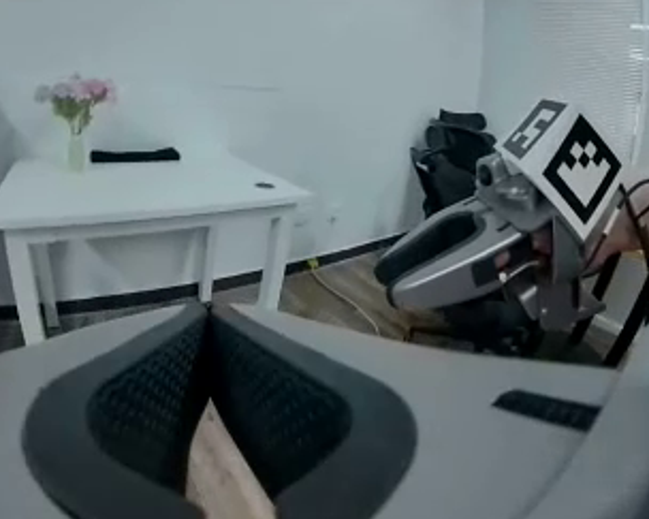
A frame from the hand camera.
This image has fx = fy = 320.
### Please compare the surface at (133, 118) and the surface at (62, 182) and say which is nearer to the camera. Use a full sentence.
Between the surface at (133, 118) and the surface at (62, 182), the one closer to the camera is the surface at (62, 182).

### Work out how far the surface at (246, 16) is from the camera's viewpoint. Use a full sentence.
The camera's distance to the surface at (246, 16) comes out to 42.9 inches.

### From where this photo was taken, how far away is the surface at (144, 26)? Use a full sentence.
The camera sees the surface at (144, 26) at a depth of 33.0 inches.

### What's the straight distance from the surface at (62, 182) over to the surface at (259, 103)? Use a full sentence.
Measured point to point, the surface at (62, 182) and the surface at (259, 103) are 37.5 inches apart.

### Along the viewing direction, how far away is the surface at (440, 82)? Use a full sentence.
The surface at (440, 82) lies at roughly 88.9 inches from the camera.

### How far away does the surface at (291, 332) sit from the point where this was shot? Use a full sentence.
Seen from the camera, the surface at (291, 332) lies at a depth of 4.0 inches.

